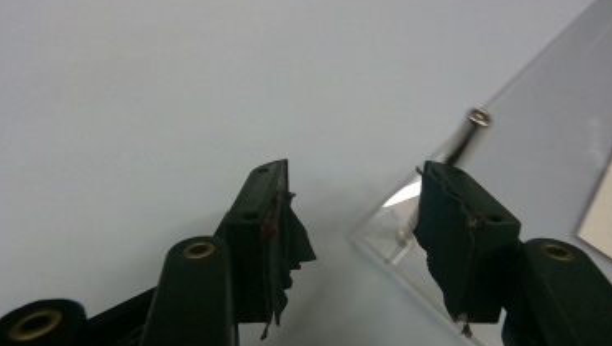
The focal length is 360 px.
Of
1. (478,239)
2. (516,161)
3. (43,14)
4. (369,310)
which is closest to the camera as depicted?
(478,239)

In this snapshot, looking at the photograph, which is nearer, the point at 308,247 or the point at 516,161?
the point at 308,247

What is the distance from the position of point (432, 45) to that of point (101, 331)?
0.712 ft

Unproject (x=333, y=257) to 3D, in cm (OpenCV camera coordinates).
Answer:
(1.1, 3.2, 13.7)

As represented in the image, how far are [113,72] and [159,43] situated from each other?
30 mm

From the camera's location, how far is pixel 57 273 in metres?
0.13

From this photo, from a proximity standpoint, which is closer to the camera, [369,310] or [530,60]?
[369,310]

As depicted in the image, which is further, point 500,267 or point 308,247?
point 308,247

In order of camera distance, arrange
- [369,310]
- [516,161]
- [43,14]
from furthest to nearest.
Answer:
[43,14], [516,161], [369,310]

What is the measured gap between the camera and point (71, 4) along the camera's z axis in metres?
0.22

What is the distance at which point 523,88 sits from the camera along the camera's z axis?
19.8 cm

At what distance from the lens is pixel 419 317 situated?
0.13 metres

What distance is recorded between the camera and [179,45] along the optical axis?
0.20 metres

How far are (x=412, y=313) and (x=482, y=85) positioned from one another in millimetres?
137

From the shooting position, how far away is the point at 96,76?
0.611 ft

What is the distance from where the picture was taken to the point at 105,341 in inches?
2.48

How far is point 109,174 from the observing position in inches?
6.07

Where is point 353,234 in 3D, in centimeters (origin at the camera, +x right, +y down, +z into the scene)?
(1.9, 2.5, 14.3)

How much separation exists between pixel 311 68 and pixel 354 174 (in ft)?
0.24

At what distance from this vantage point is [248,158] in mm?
162

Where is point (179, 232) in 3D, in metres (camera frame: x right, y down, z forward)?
(-0.049, 0.023, 0.141)

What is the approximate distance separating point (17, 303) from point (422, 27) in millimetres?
242
